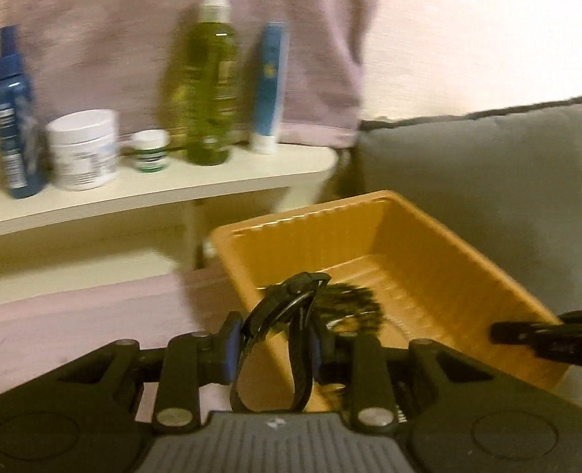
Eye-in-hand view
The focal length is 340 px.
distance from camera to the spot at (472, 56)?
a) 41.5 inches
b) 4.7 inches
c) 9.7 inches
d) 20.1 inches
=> d
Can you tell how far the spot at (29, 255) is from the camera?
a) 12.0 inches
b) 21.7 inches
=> a
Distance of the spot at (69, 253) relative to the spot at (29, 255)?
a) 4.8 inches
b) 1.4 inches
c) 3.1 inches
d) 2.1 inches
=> d
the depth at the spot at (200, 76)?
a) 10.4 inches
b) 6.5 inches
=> a
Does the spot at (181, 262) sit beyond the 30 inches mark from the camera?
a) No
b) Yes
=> a
